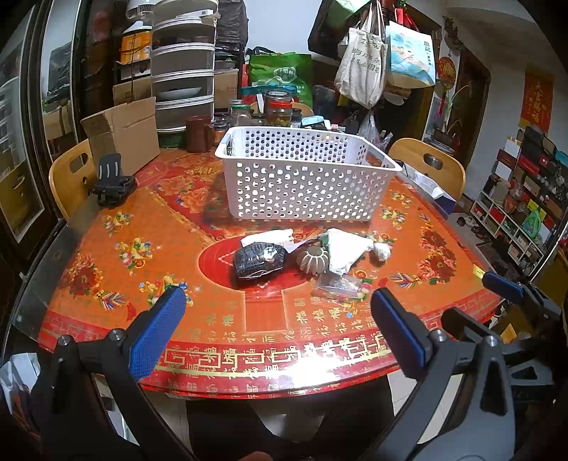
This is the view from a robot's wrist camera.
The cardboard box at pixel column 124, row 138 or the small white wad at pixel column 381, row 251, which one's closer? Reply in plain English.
Going with the small white wad.
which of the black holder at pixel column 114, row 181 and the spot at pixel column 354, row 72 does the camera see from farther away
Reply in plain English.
That's the spot at pixel column 354, row 72.
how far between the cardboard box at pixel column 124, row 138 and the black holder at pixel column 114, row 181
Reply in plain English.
About 139 millimetres, straight-line.
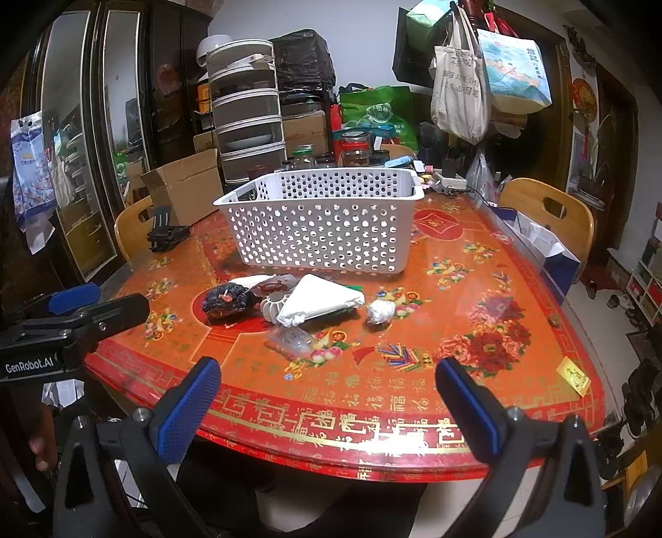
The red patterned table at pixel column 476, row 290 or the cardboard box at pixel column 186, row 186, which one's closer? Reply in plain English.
Going with the red patterned table.
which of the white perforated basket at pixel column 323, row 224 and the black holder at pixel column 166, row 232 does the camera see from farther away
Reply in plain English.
That's the black holder.
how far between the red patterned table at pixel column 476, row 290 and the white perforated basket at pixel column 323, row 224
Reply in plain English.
About 238 millimetres, straight-line.
